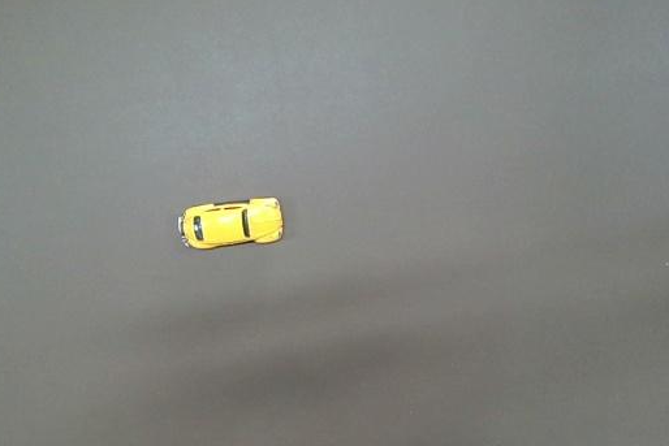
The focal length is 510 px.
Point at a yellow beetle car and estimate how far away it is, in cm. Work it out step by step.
Location: (207, 226)
Edges: (178, 228), (282, 218)
Span in pixels = √((282 - 178)² + (228 - 218)²) = 104 px
Actual span ≈ 11.2 cm
Distance = focal length · actual span / span in pixels = 510 · 11.2 / 104 = 54.9 cm
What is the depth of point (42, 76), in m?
0.513
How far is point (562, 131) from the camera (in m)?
0.548
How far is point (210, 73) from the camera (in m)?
0.520
